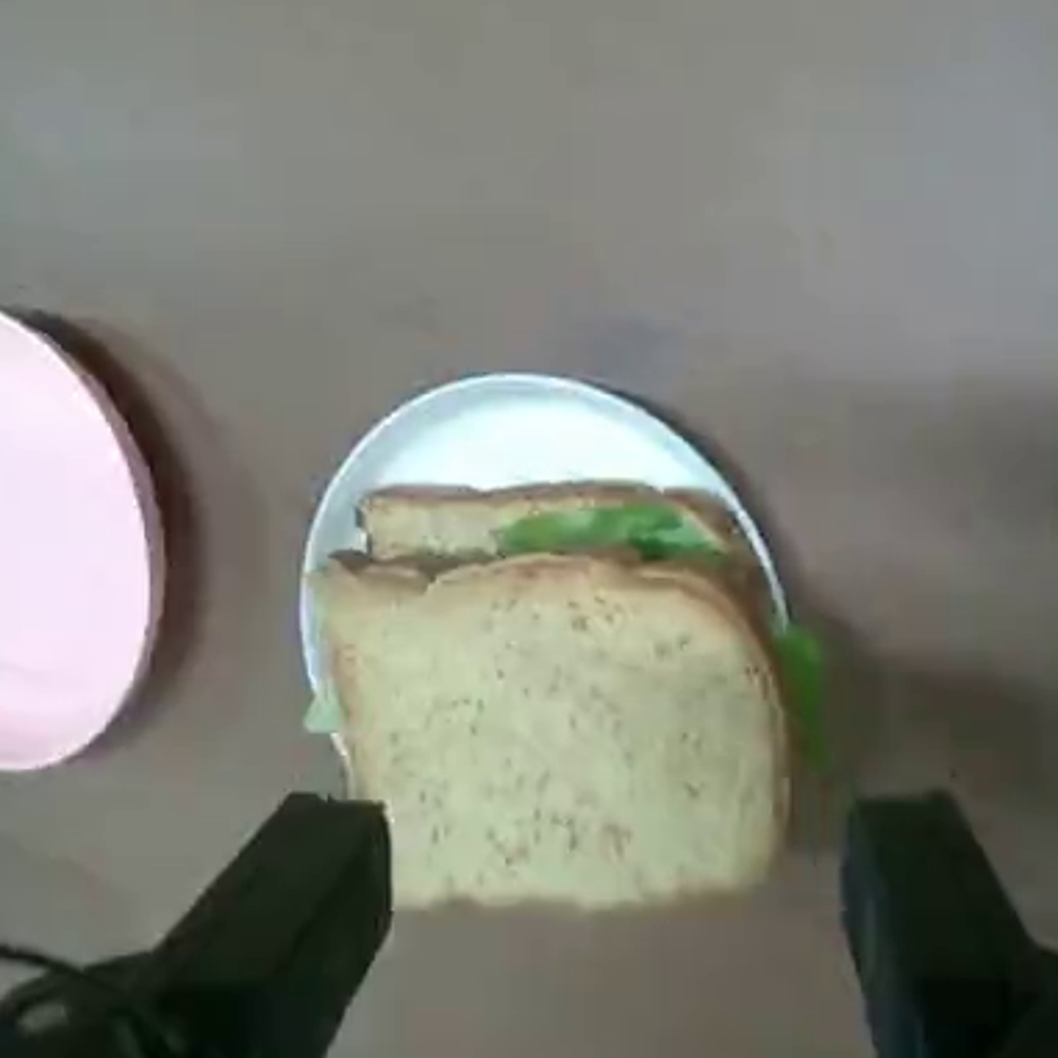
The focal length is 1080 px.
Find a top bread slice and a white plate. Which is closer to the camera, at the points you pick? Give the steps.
Top bread slice: at (567, 737), depth ≈ 31.3 cm
White plate: at (490, 431), depth ≈ 36.9 cm
Compare the depths: 31.3 < 36.9
Closer: top bread slice
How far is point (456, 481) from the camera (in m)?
0.378
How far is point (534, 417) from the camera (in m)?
0.363
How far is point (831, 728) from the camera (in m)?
0.350
